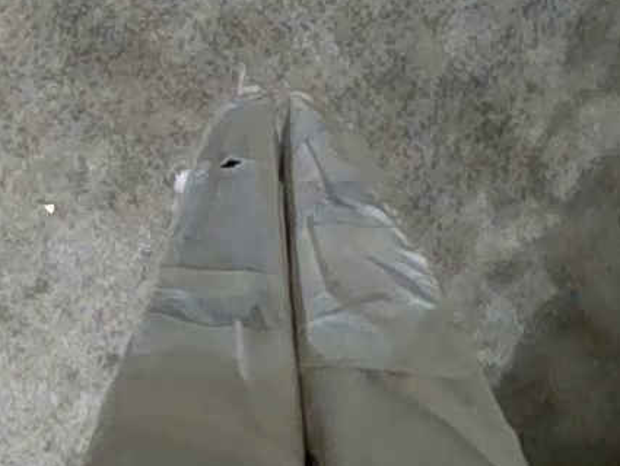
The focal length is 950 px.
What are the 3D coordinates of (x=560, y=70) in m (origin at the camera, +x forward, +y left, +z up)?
(0.540, -0.136, 0.090)

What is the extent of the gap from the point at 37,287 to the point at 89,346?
4.7 centimetres

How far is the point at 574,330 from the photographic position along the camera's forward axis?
571 millimetres

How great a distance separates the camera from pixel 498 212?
0.552 meters

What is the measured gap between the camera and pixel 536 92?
541mm

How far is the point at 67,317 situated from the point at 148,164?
10.1cm

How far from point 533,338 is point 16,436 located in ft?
1.007

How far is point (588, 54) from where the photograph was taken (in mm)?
539

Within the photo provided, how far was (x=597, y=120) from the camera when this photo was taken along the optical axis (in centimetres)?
54.7

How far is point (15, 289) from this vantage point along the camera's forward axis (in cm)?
53.1

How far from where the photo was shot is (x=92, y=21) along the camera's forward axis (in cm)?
50.6

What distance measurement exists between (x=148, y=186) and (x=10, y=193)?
0.078m

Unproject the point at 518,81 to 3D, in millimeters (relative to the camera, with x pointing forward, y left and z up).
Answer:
(538, -113, 85)

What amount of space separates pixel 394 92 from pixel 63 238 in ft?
0.671

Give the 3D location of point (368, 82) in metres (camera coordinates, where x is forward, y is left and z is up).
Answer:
(0.530, -0.030, 0.084)

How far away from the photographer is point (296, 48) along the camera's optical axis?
0.522 m

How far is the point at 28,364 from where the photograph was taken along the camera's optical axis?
54.1 centimetres
